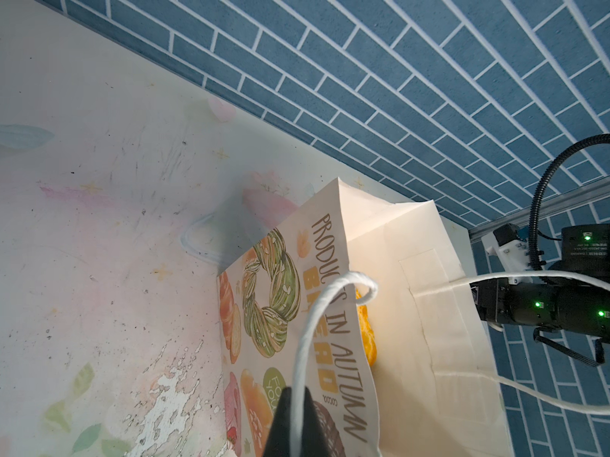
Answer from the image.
the depth at pixel [184, 107] in mm? Digits only. 451
the camera and pixel [138, 51] more than 190 mm apart? Yes
What is the distance between pixel [409, 224] and pixel [138, 51], measured point to point in mm? Digits only. 537
depth from camera for pixel [73, 333]
Report lengths in mm. Digits only. 266
Pixel [409, 224] or pixel [543, 283]: which one is nearer the camera? pixel [409, 224]
the depth at pixel [119, 318] in mm? Digits only. 293
